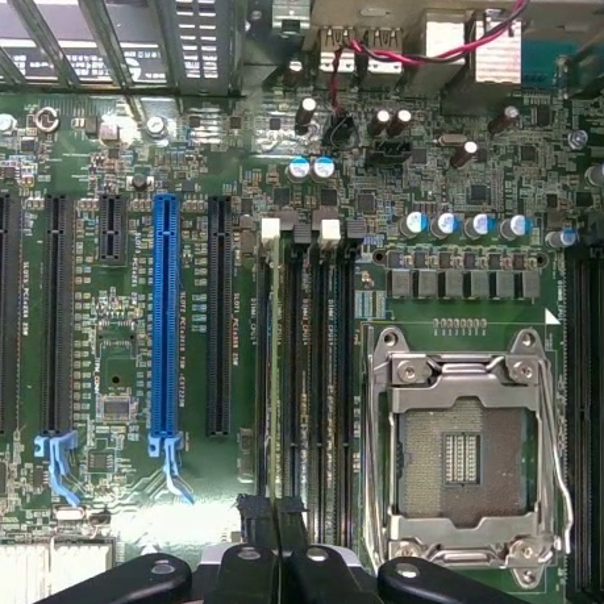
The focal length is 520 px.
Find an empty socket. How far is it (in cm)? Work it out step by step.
Pixel: (471, 453)
Endpoints: (466, 565), (470, 353)
Apparent size = √((470 - 466)² + (565 - 353)²) = 212 px
Real size ≈ 8.2 cm
Distance from the camera = focal length · real size / apparent size = 520 · 8.2 / 212 = 20.1 cm
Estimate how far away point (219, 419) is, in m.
0.198
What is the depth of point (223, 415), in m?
0.198
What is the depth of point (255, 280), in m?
0.203
